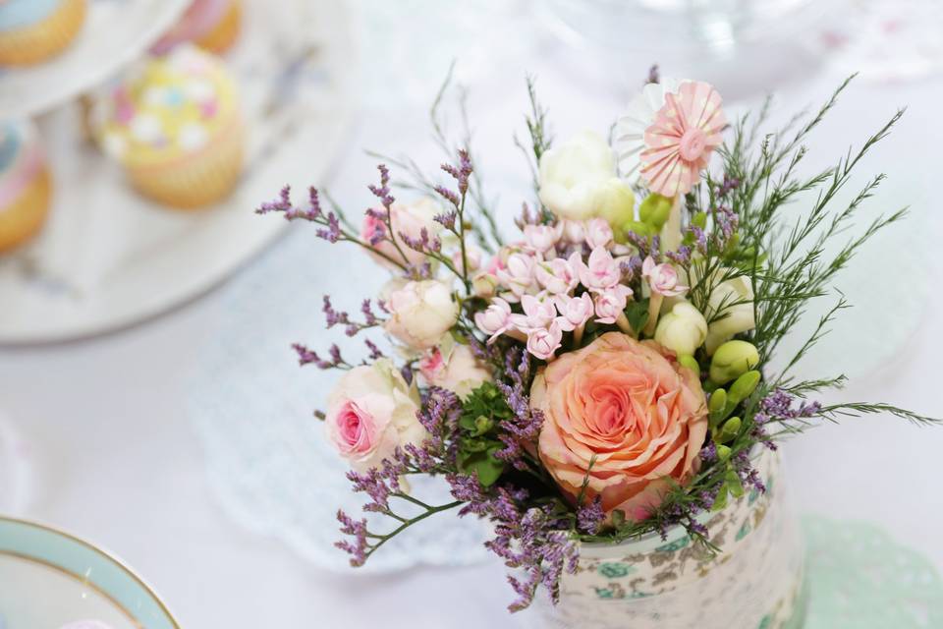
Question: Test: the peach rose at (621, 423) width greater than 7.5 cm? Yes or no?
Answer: no

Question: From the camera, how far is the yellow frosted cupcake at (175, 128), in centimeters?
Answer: 71.4

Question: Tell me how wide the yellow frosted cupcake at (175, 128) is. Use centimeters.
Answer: 6.5

